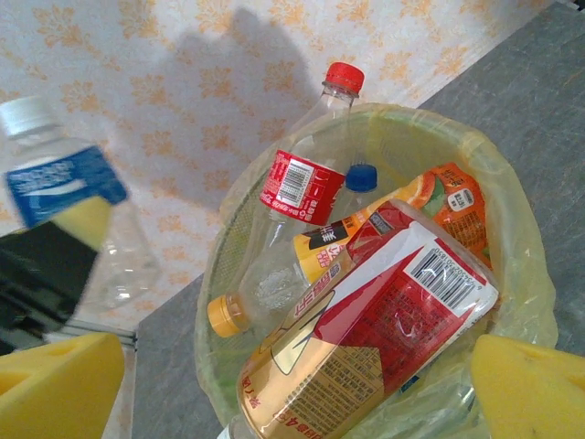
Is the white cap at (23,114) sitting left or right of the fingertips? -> Left.
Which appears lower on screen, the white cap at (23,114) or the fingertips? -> The fingertips.
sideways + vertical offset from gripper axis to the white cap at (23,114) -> Left: 182 millimeters / up: 30 millimeters.
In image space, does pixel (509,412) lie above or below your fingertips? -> Below.
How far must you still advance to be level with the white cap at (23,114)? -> 173 millimeters.
